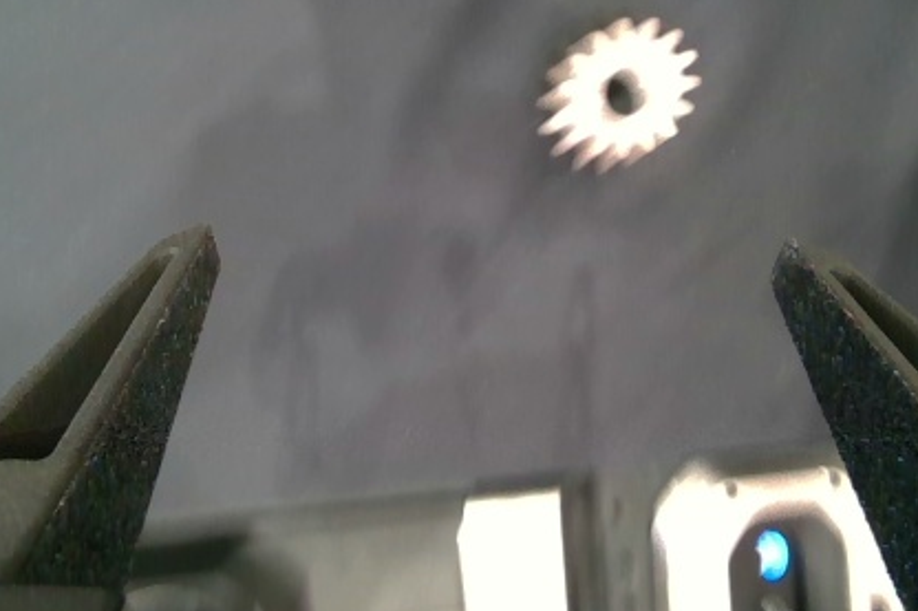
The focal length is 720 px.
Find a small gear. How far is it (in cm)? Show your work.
Position in the image: (621, 80)
Edge pixels: (553, 134), (686, 51)
Apparent size = √((686 − 553)² + (134 − 51)²) = 157 px
True size ≈ 4.8 cm
Distance from the camera = focal length × true size ÷ apparent size = 720 × 4.8 ÷ 157 = 22.0 cm
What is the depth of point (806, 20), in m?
0.23
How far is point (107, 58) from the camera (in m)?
0.21
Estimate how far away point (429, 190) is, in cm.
24.2
